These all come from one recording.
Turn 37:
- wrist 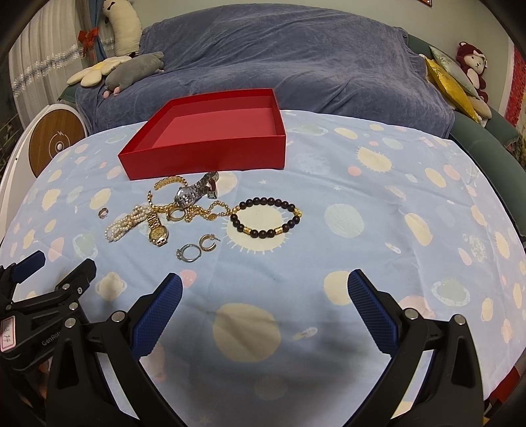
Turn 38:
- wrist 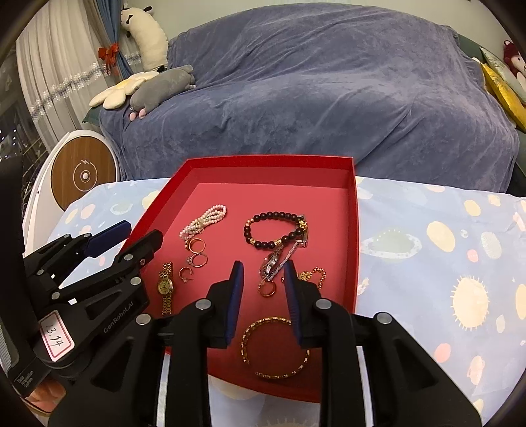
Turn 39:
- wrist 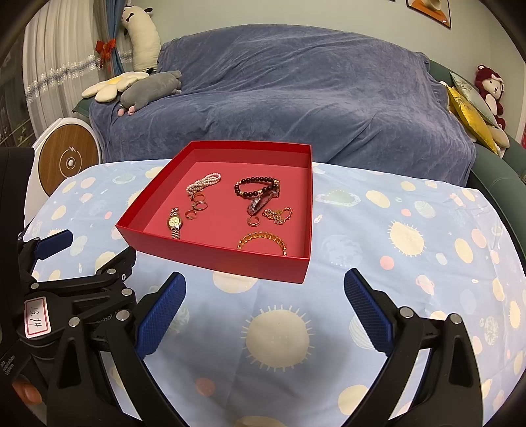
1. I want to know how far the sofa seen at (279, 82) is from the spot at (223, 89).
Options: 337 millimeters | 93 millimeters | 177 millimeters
337 millimeters
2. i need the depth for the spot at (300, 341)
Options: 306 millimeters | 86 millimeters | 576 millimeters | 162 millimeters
162 millimeters
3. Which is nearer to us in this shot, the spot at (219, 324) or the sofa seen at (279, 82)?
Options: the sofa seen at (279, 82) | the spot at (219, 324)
the spot at (219, 324)
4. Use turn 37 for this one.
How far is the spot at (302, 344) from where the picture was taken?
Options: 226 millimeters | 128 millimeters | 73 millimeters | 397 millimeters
128 millimeters
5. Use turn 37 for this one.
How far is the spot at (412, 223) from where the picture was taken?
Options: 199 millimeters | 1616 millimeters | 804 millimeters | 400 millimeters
199 millimeters
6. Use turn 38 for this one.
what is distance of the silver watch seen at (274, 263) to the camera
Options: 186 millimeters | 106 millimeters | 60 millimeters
186 millimeters
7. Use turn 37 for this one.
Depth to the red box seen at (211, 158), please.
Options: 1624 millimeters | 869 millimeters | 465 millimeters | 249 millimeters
249 millimeters
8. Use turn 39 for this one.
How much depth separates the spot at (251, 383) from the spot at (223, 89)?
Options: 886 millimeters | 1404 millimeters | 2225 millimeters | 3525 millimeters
886 millimeters
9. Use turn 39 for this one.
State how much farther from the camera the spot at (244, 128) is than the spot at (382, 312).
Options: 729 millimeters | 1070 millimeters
729 millimeters
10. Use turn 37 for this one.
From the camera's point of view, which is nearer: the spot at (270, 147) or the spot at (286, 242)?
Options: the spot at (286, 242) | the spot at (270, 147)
the spot at (286, 242)
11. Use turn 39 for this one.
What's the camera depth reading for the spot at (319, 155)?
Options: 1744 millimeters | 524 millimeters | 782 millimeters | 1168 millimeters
782 millimeters
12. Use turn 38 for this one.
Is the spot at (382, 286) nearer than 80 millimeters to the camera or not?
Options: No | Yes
No
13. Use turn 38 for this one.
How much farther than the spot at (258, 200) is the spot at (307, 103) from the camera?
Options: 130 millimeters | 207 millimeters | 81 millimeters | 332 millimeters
332 millimeters
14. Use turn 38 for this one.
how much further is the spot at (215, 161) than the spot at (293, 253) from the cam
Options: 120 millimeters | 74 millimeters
74 millimeters
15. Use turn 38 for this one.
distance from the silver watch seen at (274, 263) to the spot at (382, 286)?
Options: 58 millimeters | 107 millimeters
107 millimeters
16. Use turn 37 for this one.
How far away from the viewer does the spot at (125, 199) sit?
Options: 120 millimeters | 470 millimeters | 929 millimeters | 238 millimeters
238 millimeters
